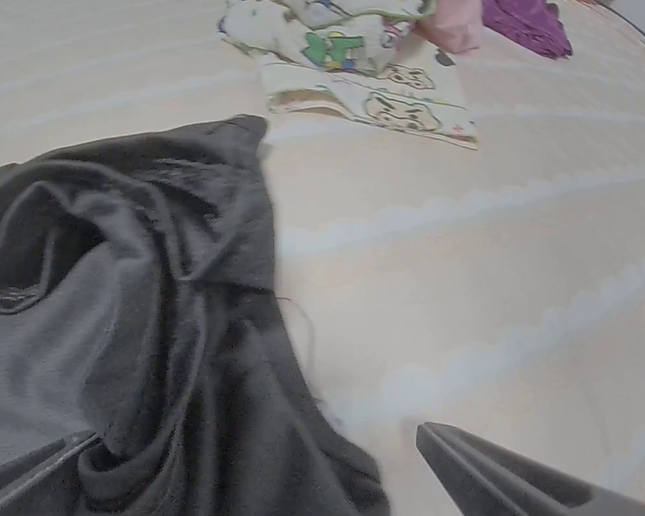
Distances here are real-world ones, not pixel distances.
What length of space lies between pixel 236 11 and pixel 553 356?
309mm

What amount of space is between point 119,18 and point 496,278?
1.389 feet

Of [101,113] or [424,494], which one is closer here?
[424,494]

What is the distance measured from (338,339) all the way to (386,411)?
0.033 m

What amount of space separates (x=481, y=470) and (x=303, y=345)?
76 mm

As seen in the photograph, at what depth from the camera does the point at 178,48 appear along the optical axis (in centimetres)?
24.3

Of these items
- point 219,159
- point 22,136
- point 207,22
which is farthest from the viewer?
point 207,22

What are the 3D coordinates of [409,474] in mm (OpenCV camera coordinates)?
(33, 75, 107)

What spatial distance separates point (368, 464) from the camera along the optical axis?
4.06 inches

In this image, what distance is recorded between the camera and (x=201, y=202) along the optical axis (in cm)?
13.1

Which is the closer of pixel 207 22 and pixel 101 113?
pixel 101 113

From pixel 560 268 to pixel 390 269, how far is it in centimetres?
10.1

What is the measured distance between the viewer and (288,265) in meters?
0.146

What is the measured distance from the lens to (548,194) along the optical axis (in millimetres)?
201

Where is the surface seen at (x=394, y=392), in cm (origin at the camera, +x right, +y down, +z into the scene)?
(2.8, 5.0, 12.3)

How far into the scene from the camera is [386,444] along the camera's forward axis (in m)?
0.112

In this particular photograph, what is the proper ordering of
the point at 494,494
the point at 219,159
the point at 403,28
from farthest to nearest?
1. the point at 403,28
2. the point at 219,159
3. the point at 494,494

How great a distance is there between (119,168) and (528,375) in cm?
20.1

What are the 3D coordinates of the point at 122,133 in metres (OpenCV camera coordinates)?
(-0.121, -0.079, 0.178)

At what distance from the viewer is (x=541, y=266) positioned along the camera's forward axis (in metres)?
0.167

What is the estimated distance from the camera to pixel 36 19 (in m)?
0.290

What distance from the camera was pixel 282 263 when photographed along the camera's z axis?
14.6 centimetres

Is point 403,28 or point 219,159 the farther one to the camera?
point 403,28
